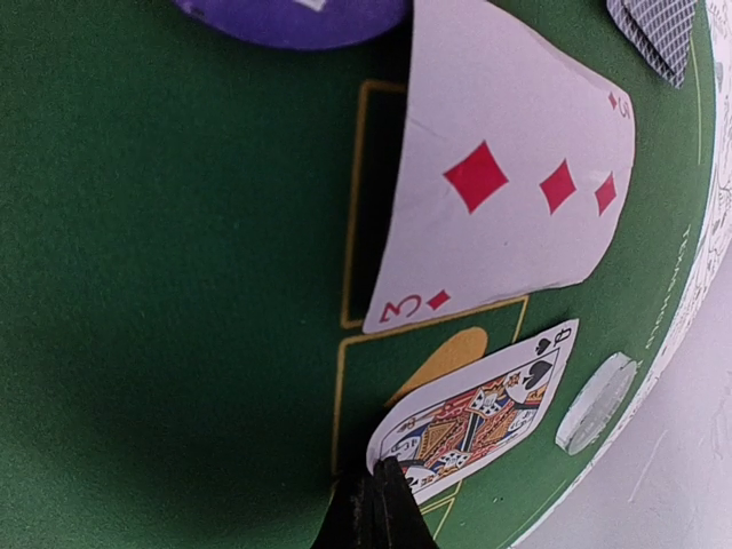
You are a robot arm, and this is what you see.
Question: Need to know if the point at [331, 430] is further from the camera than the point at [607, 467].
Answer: No.

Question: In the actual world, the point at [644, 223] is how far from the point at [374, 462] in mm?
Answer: 131 mm.

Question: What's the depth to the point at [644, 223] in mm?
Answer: 126 mm.

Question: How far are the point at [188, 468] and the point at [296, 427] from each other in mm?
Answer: 24 mm.

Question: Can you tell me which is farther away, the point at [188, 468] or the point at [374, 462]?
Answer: The point at [374, 462].

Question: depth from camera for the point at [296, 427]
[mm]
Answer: 75 mm.

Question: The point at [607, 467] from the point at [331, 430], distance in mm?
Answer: 388 mm.

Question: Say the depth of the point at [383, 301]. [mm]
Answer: 66 mm.

